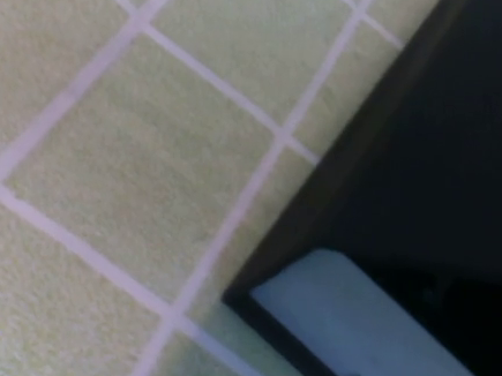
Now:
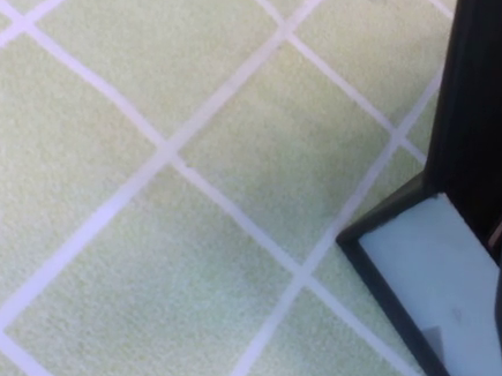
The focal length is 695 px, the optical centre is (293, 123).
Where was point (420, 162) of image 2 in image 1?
[310, 163]
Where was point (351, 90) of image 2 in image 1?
[225, 86]
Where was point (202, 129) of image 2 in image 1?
[34, 150]
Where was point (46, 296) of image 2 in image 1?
out of view
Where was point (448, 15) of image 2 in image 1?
out of view
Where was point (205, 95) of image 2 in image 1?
[38, 107]
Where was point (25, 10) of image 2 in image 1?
out of view
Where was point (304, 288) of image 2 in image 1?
[174, 333]
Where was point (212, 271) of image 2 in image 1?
[54, 328]
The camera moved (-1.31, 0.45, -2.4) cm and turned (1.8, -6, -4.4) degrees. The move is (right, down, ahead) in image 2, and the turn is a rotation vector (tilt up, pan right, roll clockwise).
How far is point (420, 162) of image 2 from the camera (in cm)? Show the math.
Same point in image 1: (310, 163)
Lens distortion: small
Without the rotation = (310, 163) rotated by (-1.8, 6, 4.4) degrees = (379, 189)
Shift in x = 379 − 420 = -41 px
Pixels from centre = 379 − 293 = 86 px
Depth = (focal length × move right − pixels from centre × move ahead) ÷ shift = (695 × (-1.31) − 86 × (-2.4)) ÷ (-41) = (-910.45 − (-206.4)) ÷ (-41) = -704.05 ÷ (-41) = 17.2 cm
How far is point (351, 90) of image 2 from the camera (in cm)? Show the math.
Same point in image 1: (225, 86)
Lens distortion: small
Without the rotation = (225, 86) rotated by (-1.8, 6, 4.4) degrees = (300, 106)
Shift in x = 300 − 351 = -51 px
Pixels from centre = 300 − 293 = 7 px
Depth = (focal length × move right − pixels from centre × move ahead) ÷ shift = (695 × (-1.31) − 7 × (-2.4)) ÷ (-51) = (-910.45 − (-16.8)) ÷ (-51) = -893.65 ÷ (-51) = 17.5 cm
